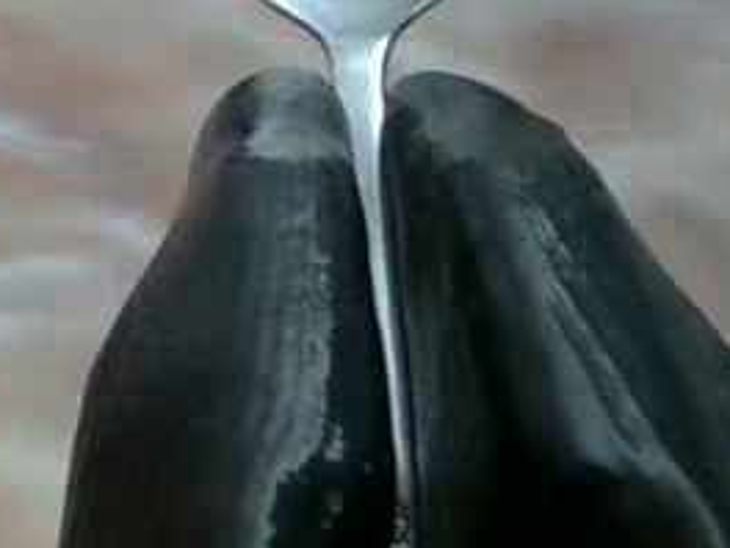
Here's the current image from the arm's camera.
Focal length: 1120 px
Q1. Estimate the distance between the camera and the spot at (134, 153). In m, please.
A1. around 0.283 meters

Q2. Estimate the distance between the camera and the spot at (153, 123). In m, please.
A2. around 0.297 meters

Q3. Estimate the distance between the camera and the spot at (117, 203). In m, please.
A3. around 0.264 meters

